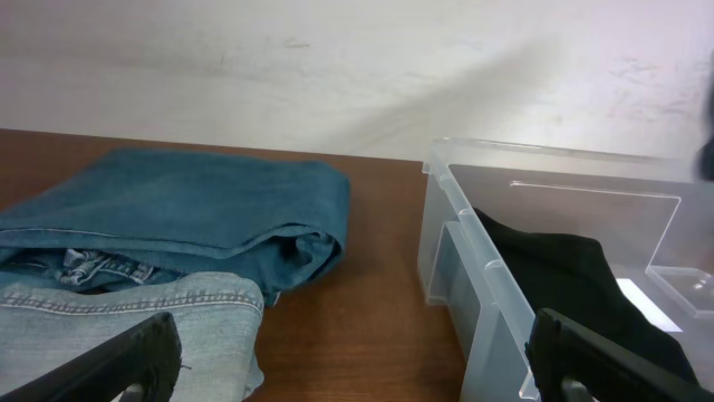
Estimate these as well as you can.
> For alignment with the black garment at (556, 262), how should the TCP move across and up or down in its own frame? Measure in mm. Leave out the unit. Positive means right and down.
190, 132
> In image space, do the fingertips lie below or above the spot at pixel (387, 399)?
above
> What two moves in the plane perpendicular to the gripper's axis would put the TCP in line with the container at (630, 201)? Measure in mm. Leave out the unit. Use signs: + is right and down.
287, 93
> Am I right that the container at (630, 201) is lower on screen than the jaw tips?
no
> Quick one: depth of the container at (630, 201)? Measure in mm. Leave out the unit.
378
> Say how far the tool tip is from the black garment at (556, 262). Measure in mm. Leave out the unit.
315
